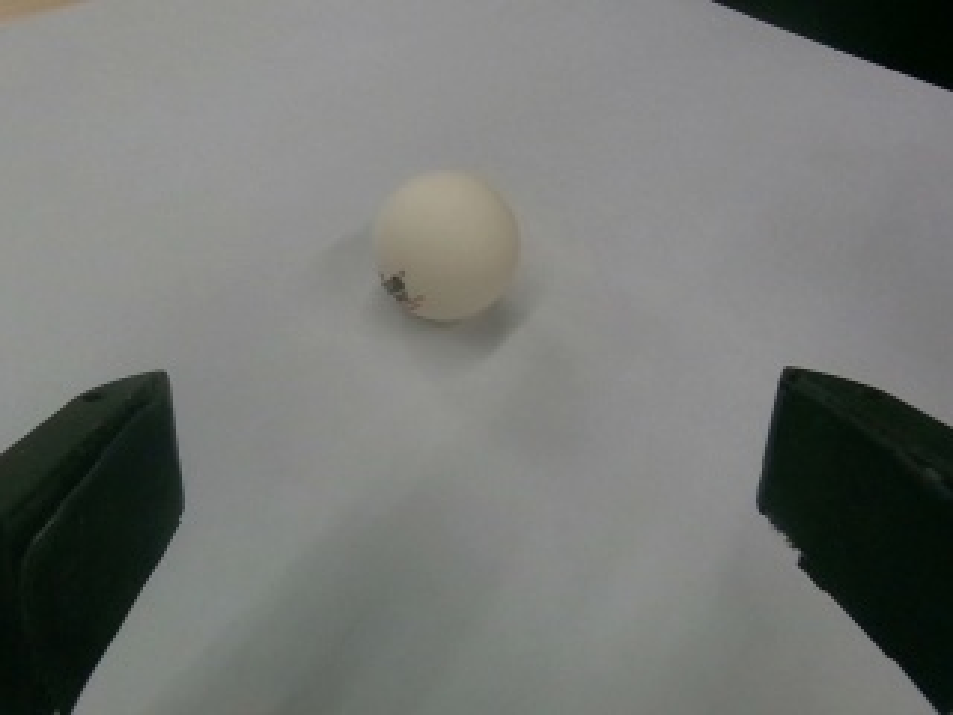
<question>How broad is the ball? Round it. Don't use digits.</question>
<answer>four centimetres</answer>
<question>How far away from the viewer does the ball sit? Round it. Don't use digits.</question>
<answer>sixteen centimetres</answer>
